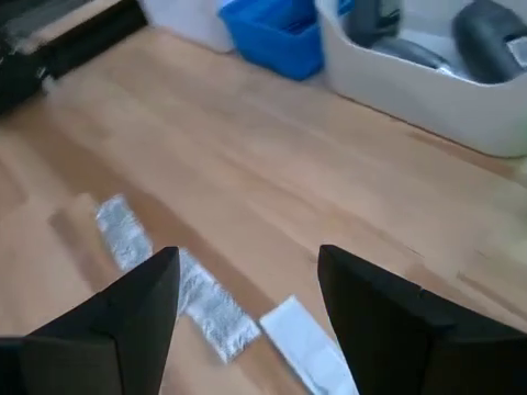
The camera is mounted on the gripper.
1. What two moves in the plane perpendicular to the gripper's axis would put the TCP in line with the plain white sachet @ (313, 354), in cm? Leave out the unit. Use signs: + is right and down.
(4.3, 10.3)
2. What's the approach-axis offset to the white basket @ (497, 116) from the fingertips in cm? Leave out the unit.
14.7
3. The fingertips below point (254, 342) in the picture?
no
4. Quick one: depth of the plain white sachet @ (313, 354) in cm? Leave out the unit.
20.7
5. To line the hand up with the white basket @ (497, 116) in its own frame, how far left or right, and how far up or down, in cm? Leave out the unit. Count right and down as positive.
(17.6, -2.3)
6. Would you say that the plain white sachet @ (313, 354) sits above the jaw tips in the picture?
no
